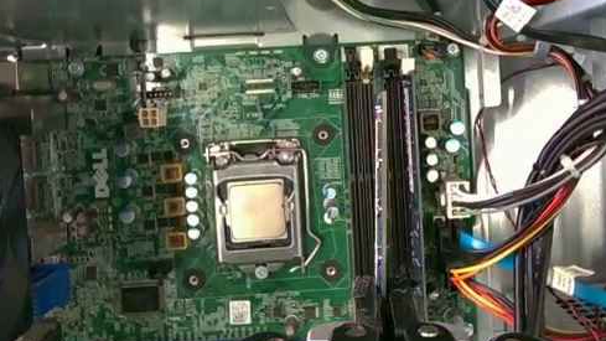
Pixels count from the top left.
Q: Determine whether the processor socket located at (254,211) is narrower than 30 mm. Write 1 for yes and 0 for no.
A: 0
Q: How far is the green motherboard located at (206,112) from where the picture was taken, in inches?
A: 10.6
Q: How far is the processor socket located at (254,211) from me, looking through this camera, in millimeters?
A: 264
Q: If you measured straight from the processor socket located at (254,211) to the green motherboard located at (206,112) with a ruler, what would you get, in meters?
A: 0.060
